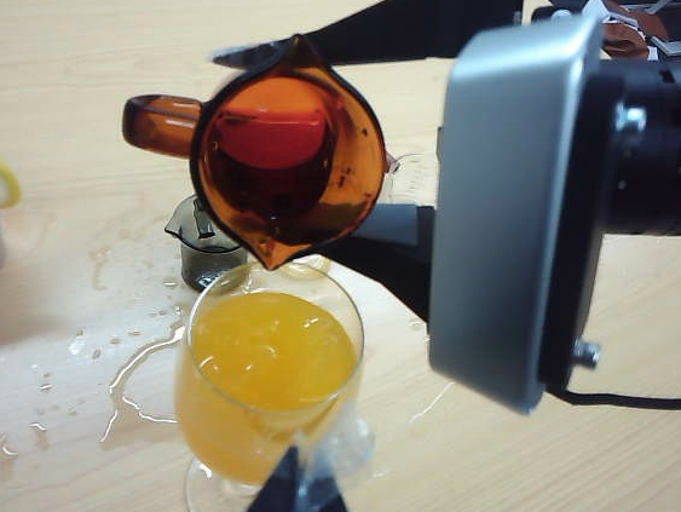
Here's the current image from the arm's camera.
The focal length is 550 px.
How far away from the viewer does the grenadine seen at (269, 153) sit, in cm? 17.1 centimetres
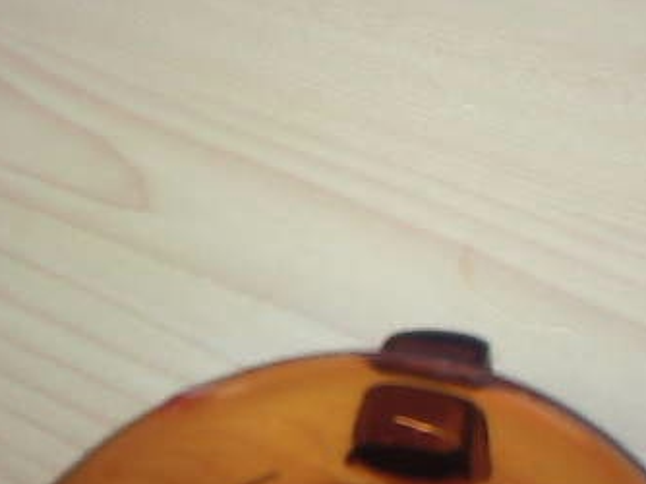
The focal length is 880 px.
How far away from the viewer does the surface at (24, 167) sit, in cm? 22.6 centimetres
